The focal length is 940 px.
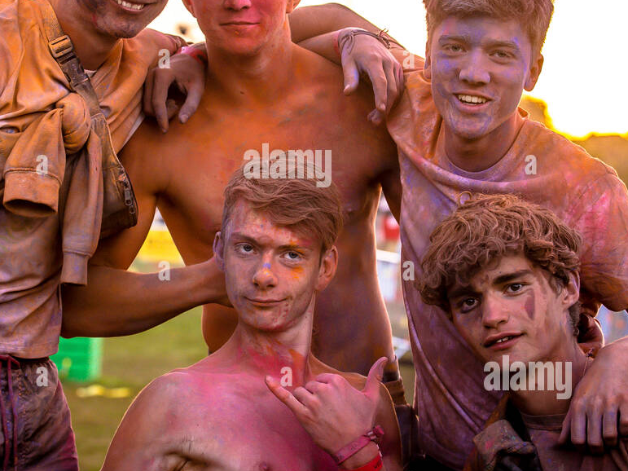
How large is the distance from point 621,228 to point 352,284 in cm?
107

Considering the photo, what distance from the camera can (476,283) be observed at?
8.80 ft

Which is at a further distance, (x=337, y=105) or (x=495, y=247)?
(x=337, y=105)

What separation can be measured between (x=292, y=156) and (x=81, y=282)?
1.00 m

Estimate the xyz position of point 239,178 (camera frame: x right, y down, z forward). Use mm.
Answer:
(-236, -181, 2949)

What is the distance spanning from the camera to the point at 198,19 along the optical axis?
3.49 metres

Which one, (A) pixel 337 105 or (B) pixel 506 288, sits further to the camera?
(A) pixel 337 105

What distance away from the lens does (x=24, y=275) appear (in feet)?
9.72

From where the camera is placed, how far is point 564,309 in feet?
8.93

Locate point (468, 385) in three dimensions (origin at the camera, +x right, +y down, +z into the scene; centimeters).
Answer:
(51, 49, 313)

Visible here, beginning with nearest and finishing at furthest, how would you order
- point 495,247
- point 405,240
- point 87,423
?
point 495,247
point 405,240
point 87,423

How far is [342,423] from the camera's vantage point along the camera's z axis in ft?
8.48

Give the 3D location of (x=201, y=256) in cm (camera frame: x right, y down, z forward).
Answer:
(-44, 8, 364)

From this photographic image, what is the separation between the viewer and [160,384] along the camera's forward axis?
9.06 feet

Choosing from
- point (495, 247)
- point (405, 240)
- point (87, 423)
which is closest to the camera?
point (495, 247)

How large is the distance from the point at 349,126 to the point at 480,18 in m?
0.85

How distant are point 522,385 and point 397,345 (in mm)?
10659

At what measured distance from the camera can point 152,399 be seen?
272cm

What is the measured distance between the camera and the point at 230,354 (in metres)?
2.94

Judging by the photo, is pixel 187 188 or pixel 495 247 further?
pixel 187 188

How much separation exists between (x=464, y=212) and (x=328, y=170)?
855 mm

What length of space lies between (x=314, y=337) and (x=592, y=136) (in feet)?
76.8

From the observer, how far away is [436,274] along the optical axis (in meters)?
2.73
